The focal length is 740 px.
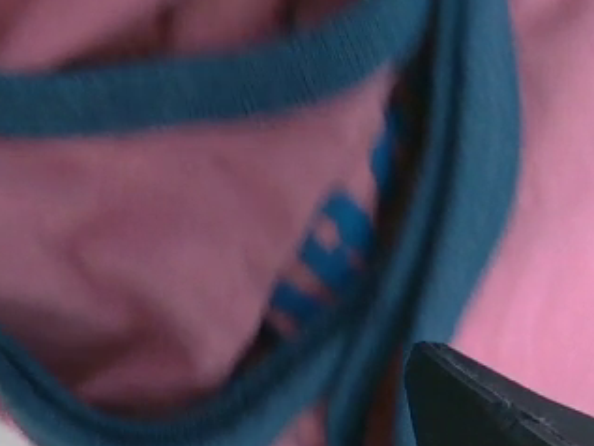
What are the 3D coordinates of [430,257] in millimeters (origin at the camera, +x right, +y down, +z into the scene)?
(28, 8, 161)

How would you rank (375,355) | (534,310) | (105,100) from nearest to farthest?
(105,100) < (375,355) < (534,310)

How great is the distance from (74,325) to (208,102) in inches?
2.22

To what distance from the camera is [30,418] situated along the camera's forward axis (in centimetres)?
15.1

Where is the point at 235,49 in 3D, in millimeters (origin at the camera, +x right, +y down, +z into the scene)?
(-12, -34, 145)

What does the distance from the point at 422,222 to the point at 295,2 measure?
0.053 m

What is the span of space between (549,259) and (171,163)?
94 mm

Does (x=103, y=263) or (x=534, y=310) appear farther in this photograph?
(x=534, y=310)

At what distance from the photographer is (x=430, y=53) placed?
6.23 inches

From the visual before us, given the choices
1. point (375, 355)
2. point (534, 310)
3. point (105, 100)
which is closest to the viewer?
point (105, 100)

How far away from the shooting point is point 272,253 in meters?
0.164

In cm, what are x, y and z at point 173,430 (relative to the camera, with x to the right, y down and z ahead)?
(-2.7, 4.6, 15.8)

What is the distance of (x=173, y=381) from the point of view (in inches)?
6.40

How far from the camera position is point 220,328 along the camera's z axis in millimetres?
163

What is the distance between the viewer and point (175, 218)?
6.15 inches

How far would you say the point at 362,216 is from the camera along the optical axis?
17.2 cm

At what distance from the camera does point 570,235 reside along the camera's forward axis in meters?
0.186

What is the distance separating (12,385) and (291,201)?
0.238 ft

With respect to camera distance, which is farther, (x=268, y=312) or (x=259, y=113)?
(x=268, y=312)

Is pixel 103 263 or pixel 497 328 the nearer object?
pixel 103 263

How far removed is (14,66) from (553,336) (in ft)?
0.478

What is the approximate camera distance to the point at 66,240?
151mm
